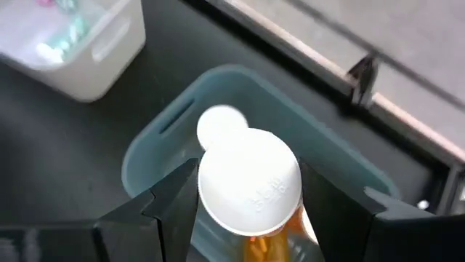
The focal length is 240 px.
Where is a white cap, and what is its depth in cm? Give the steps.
Location: (249, 171)
Endpoints: (227, 139), (275, 229)
Span in the image = √((275 − 227)² + (229 − 139)²) = 102 px
Real span ≈ 4.1 cm
Distance = focal length × real span ÷ span in the image = 240 × 4.1 ÷ 102 = 9.6 cm
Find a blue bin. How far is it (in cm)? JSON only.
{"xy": [165, 145], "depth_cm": 22.6}
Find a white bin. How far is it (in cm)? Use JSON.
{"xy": [81, 76], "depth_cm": 22.0}
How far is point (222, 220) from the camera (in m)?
0.093
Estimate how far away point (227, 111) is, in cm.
21.5
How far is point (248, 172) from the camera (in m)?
0.097
